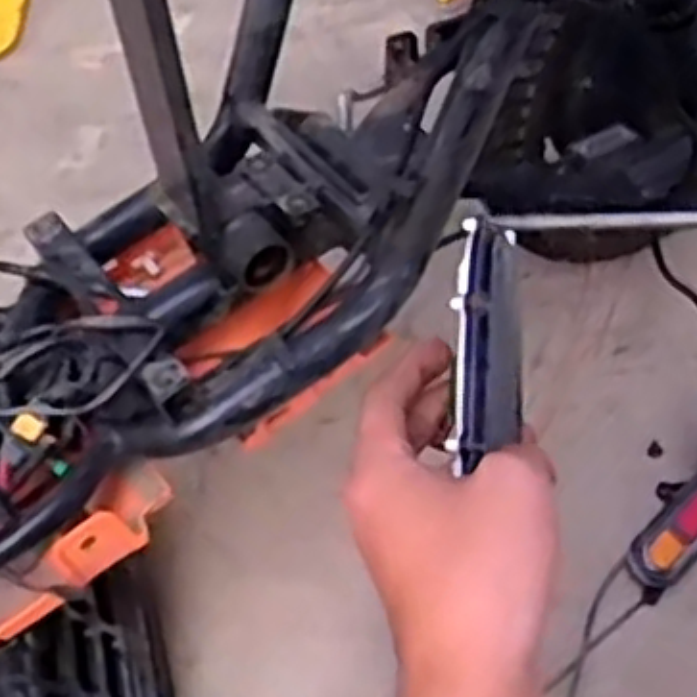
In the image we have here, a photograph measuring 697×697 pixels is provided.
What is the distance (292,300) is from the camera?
832 mm

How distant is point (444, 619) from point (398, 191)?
0.381 meters

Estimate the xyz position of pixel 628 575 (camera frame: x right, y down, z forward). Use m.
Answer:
(0.223, 0.180, 0.870)

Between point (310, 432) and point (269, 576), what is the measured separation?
13.2 cm

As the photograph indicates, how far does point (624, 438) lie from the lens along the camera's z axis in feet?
3.113

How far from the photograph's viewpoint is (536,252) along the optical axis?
992mm

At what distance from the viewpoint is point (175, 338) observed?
761 mm

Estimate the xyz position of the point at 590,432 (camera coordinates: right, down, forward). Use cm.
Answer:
(20.9, 7.3, 94.6)

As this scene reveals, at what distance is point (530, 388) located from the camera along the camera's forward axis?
96.4 centimetres

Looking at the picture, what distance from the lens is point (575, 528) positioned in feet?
2.914

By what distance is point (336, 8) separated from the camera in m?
1.343

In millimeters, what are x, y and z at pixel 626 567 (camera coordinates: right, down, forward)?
(222, 174, 872)

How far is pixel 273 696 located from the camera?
0.895 meters

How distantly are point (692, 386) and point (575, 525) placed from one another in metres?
0.201

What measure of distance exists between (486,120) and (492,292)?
0.814 ft

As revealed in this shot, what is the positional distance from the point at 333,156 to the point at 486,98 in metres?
0.189

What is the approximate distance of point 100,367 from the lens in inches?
27.68
